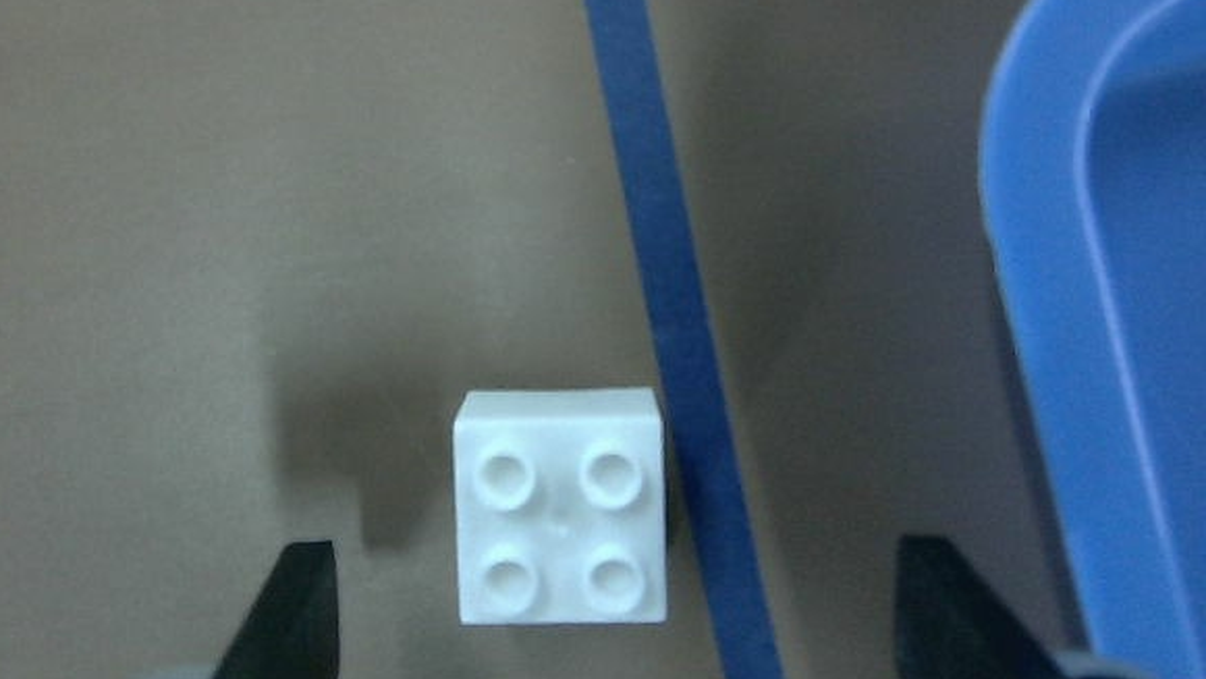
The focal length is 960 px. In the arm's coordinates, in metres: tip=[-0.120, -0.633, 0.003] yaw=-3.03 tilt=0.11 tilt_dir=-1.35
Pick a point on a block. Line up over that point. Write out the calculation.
Block: at (557, 470)
Where the gripper would land: (621, 554)
Error right in the image ≈ -0.010 m
Error up in the image ≈ 0.017 m
Image right, in the arm's axes = (cos(yaw), sin(yaw)) = (cos(-3.03), sin(-3.03)) = (-0.994, -0.111)
Image up, in the arm's axes = (-sin(yaw), cos(yaw)) = (0.111, -0.994)
Move = error right × image right + error up × image up = -0.010 × (-0.994, -0.111) + 0.017 × (0.111, -0.994) = (0.012, -0.016) m
Target = tip + move = (-0.120, -0.633) + (0.012, -0.016) = (-0.108, -0.649) m
Distance to move = √(0.012² + (-0.016)²) = 0.02000 m
Lined up before moving (within 0.02 m)? 0.02000 ≥ 0.02, so no
